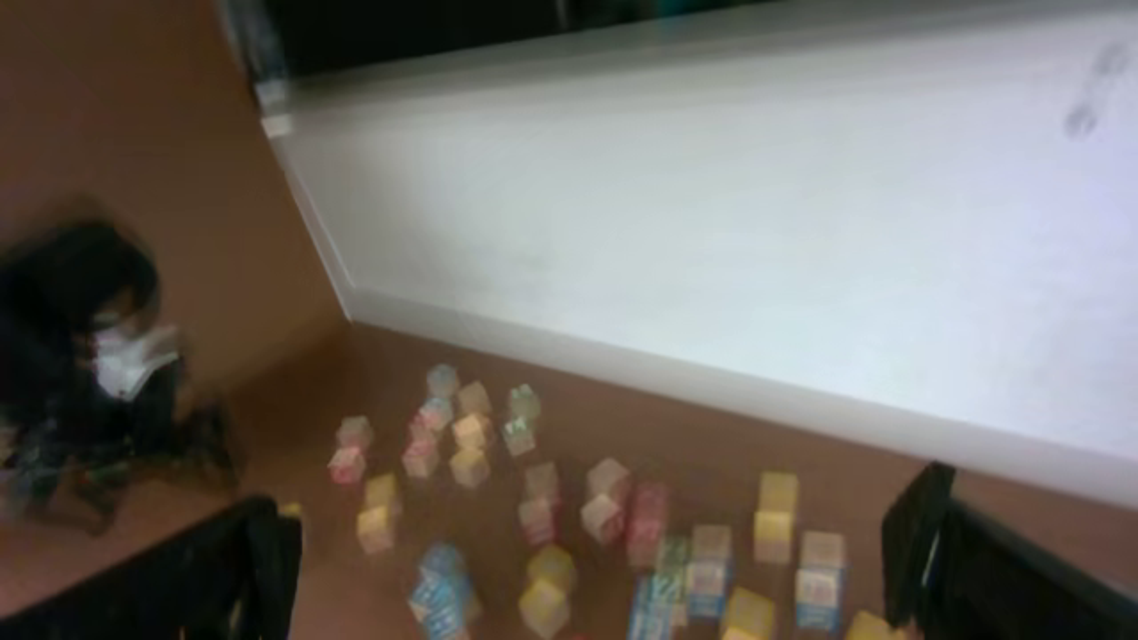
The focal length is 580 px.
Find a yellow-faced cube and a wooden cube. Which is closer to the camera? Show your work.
Yellow-faced cube: pixel (552, 568), depth ≈ 54.7 cm
Wooden cube: pixel (468, 463), depth ≈ 66.2 cm
Comparison: 54.7 < 66.2
Closer: yellow-faced cube
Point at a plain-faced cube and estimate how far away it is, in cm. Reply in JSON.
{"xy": [345, 464], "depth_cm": 71.6}
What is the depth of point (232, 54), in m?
0.918
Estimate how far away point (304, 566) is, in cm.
59.8
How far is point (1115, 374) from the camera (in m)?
0.465
